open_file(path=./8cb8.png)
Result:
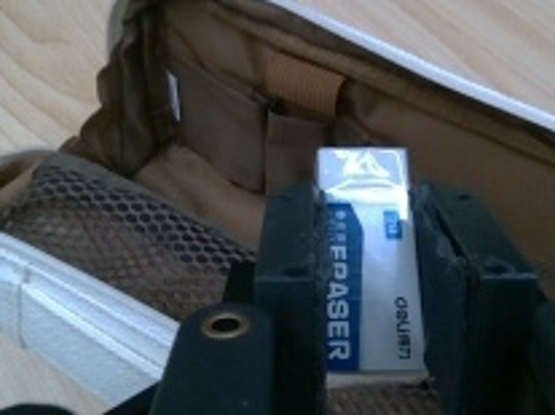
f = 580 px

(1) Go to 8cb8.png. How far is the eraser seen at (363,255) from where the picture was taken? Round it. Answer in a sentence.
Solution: Its depth is about 10 centimeters.
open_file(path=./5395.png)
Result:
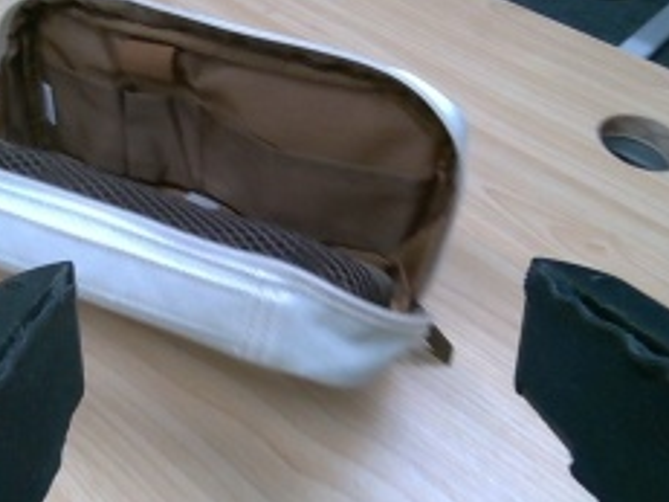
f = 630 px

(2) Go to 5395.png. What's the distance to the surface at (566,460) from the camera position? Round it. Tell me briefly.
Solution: Approximately 26 centimeters.
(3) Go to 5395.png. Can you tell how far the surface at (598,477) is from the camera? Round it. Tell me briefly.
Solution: About 8 centimeters.
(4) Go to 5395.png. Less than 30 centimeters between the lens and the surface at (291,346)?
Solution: Yep.
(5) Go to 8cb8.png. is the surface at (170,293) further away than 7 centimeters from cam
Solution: Yep.
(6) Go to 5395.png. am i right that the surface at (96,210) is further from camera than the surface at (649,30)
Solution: Nope.
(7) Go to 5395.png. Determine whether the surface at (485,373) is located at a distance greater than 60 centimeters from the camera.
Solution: Nope.
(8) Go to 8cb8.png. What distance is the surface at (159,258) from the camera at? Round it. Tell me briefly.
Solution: Somewhere near 17 centimeters.
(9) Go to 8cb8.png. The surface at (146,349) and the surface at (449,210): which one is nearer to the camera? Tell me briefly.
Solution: Closer: the surface at (449,210)
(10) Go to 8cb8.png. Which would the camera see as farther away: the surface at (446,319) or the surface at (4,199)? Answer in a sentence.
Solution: The surface at (4,199) sits farther back.
